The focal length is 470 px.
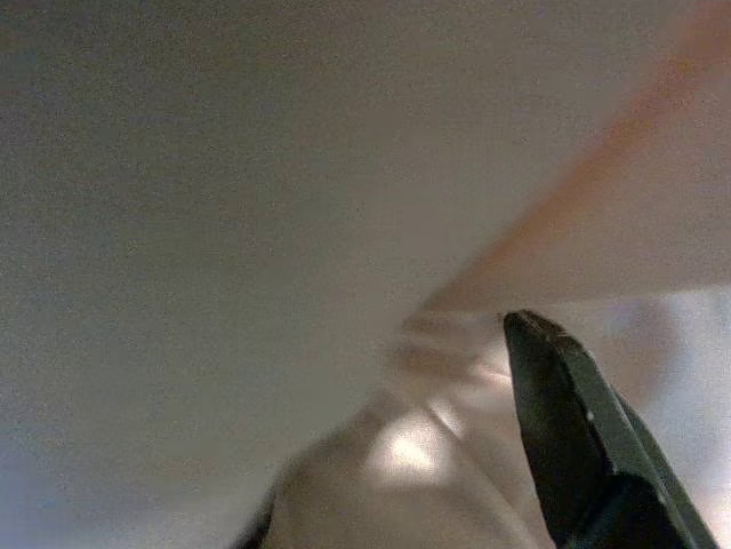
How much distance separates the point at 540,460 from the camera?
0.087 meters

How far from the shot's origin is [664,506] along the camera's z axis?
2.39 inches

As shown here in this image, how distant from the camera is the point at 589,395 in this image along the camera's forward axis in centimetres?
7.5

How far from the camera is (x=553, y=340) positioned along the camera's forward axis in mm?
84

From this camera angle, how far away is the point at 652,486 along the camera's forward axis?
63mm

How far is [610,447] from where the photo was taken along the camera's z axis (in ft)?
0.225

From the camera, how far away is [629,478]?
0.065 metres

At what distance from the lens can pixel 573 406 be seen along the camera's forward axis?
0.252ft
